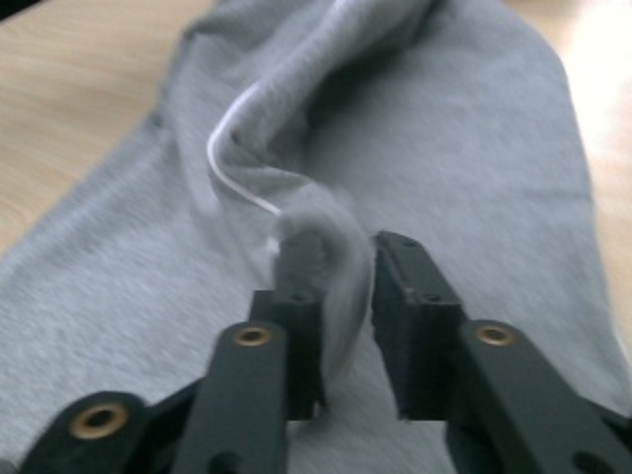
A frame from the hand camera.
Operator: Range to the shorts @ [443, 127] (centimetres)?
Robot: The estimated depth of the shorts @ [443, 127] from the camera is 21.8 centimetres.
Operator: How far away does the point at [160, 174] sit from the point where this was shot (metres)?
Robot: The z-distance from the camera to the point at [160, 174] is 0.234 metres.
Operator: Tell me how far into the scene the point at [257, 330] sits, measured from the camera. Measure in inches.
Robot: From where the picture was taken, the point at [257, 330] is about 2.8 inches away.
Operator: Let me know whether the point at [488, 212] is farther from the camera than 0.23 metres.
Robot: No.
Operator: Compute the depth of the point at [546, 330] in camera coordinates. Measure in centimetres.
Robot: The distance between the lens and the point at [546, 330] is 14.4 centimetres.
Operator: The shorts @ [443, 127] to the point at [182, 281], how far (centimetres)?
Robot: Straight-line distance, the shorts @ [443, 127] to the point at [182, 281]: 14.7 centimetres.
